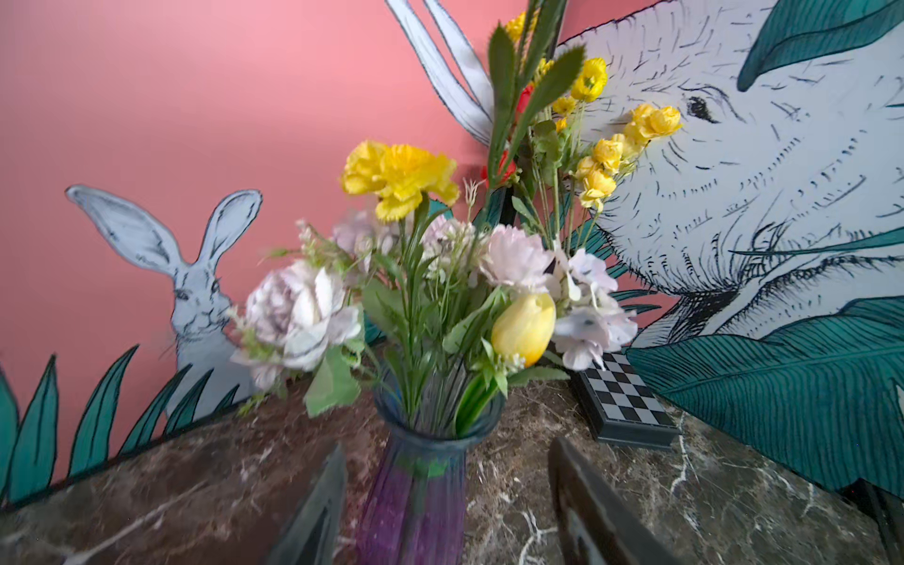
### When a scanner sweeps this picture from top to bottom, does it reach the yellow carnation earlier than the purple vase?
Yes.

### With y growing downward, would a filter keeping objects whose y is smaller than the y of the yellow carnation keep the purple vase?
No.

